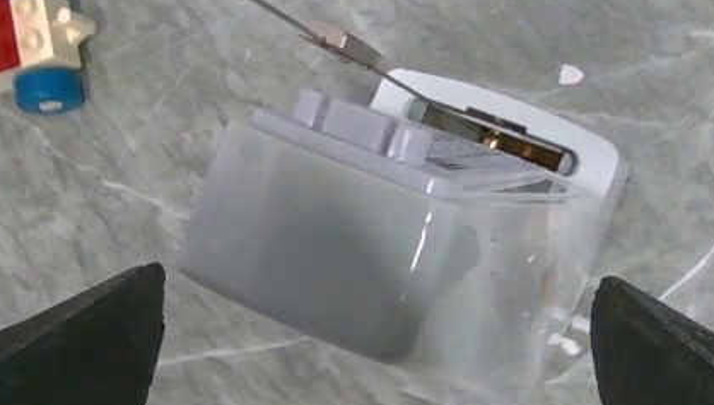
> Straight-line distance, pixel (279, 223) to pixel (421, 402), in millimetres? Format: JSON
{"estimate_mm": 207}
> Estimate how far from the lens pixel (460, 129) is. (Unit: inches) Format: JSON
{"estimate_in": 9.3}
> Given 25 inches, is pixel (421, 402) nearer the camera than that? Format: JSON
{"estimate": true}
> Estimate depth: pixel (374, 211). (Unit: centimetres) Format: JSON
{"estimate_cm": 10.3}
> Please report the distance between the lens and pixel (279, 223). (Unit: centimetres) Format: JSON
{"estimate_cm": 10.7}
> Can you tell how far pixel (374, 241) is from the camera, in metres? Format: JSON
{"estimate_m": 0.103}
